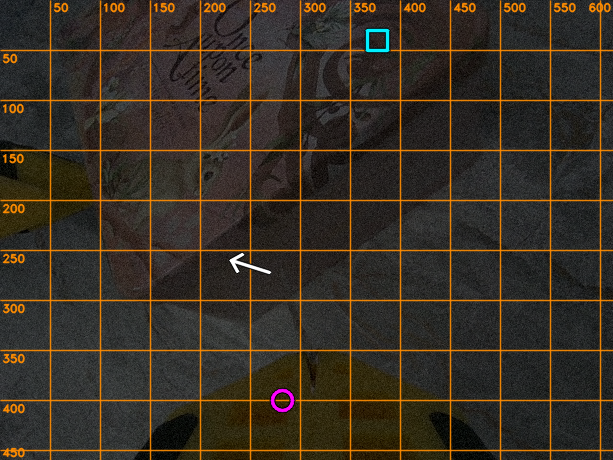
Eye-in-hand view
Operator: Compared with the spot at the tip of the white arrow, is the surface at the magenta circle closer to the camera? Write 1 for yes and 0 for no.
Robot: 1
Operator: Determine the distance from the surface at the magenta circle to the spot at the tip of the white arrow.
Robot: Looks like 9.3 centimetres.
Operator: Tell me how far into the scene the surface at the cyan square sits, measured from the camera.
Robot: That's 14.6 centimetres.
